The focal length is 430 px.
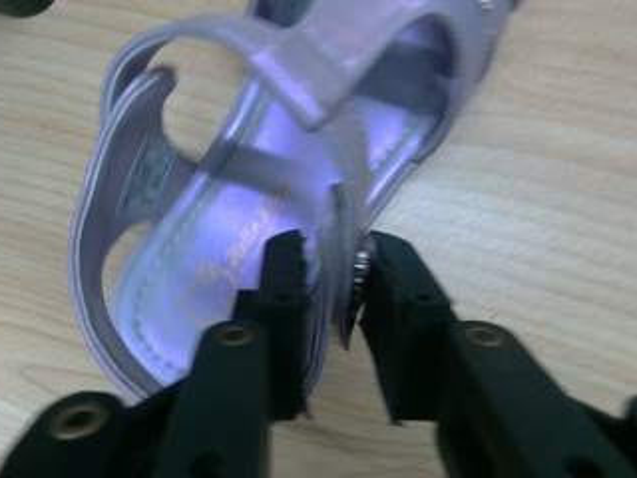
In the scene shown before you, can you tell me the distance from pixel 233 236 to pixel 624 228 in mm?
120

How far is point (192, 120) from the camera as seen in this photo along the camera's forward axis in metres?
0.140

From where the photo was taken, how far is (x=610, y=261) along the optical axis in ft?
0.451

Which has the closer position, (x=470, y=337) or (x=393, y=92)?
(x=470, y=337)

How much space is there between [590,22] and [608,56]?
1.3 cm

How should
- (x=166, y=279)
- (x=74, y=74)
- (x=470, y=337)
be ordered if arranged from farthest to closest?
(x=74, y=74) → (x=166, y=279) → (x=470, y=337)

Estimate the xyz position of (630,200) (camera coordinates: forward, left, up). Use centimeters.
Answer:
(13.9, -9.7, 1.2)

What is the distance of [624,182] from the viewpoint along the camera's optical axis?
140 mm

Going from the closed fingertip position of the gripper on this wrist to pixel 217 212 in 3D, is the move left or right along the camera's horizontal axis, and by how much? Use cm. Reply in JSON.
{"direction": "left", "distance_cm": 3.2}

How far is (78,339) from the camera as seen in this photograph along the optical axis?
132 mm

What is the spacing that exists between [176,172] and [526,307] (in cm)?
11.2

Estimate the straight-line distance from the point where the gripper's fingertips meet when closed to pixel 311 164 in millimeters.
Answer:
31

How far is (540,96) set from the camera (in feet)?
0.464

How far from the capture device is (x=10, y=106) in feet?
0.453

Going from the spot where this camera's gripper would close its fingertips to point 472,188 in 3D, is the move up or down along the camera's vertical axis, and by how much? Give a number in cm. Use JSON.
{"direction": "up", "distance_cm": 2.2}

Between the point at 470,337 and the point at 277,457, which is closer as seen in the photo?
the point at 470,337

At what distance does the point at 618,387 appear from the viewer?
0.134 metres

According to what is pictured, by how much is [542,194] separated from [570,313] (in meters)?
0.038

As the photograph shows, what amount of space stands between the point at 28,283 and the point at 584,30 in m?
0.197

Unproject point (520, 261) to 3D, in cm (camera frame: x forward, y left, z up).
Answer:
(13.7, -6.2, -0.7)

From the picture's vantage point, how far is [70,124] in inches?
5.44

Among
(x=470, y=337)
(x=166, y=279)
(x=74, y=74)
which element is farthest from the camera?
(x=74, y=74)

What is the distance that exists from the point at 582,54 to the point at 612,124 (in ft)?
0.081

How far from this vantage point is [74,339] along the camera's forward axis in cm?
13.2

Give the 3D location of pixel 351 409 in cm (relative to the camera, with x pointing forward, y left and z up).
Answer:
(13.1, -1.0, -5.1)

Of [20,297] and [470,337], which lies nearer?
[470,337]

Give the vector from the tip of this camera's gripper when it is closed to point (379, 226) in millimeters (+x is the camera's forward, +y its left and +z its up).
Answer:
(24, -15, 10)
